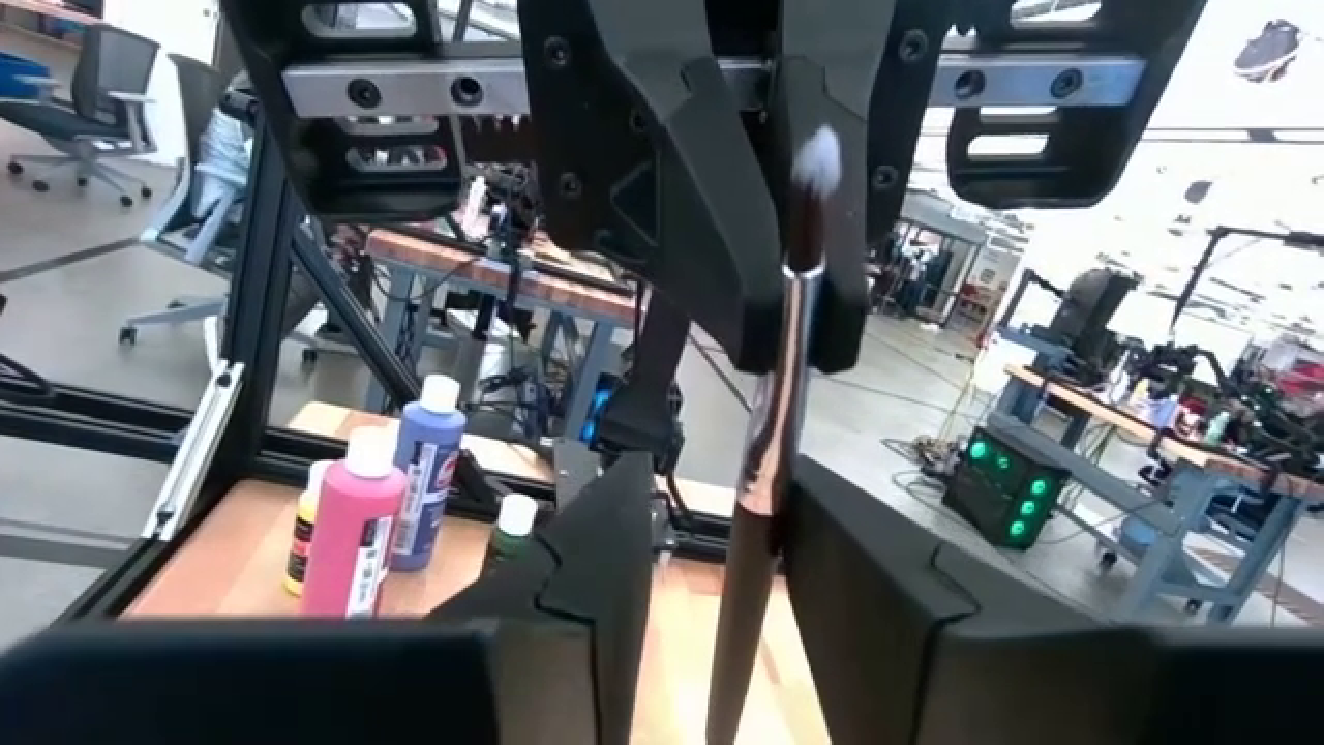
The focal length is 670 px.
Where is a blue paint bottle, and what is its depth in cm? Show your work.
Pixel: (429, 416)
Endpoints: (406, 569), (441, 376)
Span in pixels = √((441 - 406)² + (569 - 376)²) = 196 px
True span ≈ 16.5 cm
Depth = focal length · true span / span in pixels = 670 · 16.5 / 196 = 56.4 cm
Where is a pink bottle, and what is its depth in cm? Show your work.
Pixel: (365, 483)
Endpoints: (316, 515), (391, 531)
Span in pixels = √((391 - 316)² + (531 - 515)²) = 77 px
True span ≈ 4.5 cm
Depth = focal length · true span / span in pixels = 670 · 4.5 / 77 = 39.2 cm
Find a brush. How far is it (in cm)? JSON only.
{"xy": [816, 166], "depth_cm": 6.7}
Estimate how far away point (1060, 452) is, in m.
3.456
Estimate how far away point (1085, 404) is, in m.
3.328
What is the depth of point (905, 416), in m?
5.192
